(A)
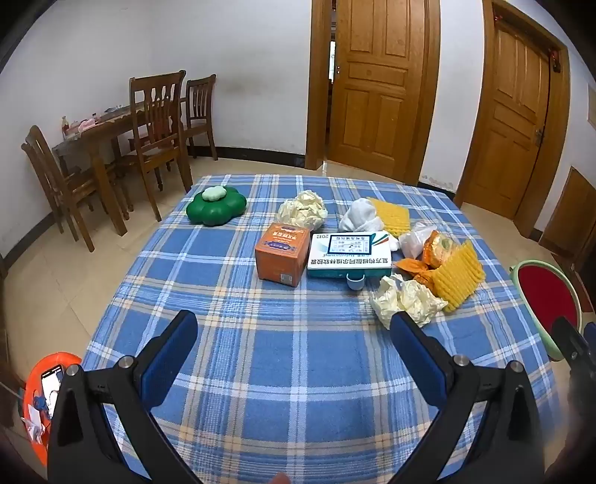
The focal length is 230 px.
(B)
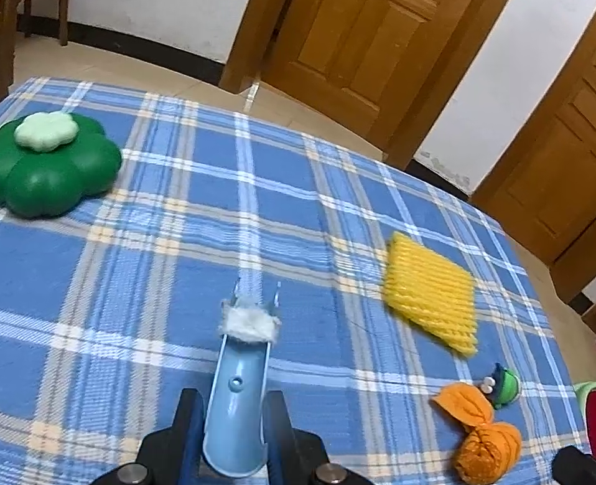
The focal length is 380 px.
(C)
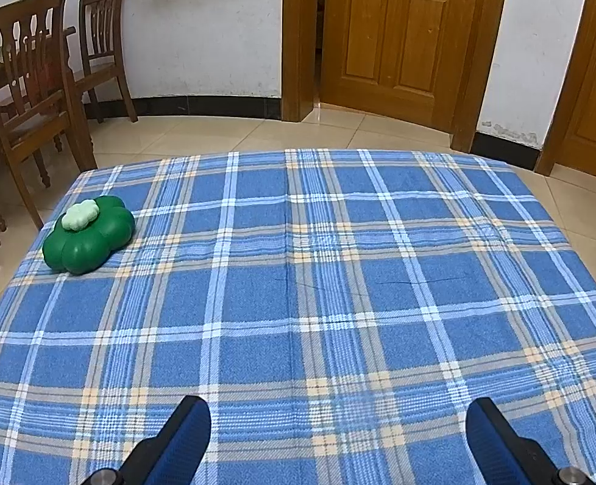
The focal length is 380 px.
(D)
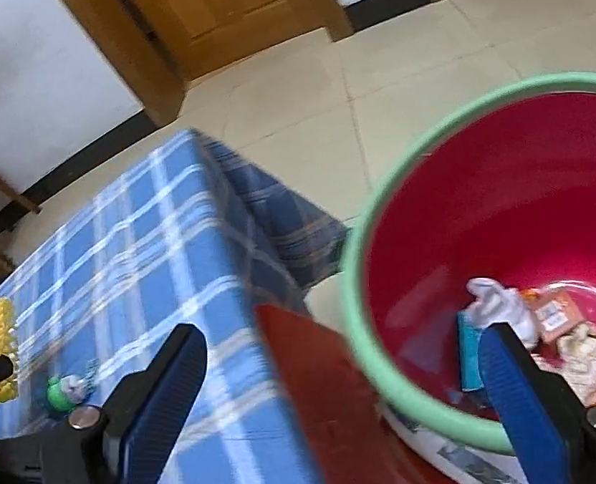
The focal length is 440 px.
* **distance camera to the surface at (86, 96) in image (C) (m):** 2.104
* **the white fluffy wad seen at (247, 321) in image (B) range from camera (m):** 0.130
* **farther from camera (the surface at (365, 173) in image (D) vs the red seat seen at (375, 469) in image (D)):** surface at (365, 173) in image (D)
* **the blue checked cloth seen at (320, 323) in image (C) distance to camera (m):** 0.248
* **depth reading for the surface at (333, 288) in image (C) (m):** 0.271
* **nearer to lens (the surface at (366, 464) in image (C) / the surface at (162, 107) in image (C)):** surface at (366, 464) in image (C)
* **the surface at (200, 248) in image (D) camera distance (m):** 0.311
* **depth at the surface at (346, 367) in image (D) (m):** 0.400
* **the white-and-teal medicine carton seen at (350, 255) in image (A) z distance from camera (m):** 0.237
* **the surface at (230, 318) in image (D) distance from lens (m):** 0.257
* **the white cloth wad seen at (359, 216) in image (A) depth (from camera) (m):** 0.278
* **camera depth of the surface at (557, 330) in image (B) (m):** 1.614
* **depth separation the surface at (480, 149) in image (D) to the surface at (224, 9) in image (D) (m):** 1.484
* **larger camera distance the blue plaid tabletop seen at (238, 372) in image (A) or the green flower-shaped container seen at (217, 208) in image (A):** green flower-shaped container
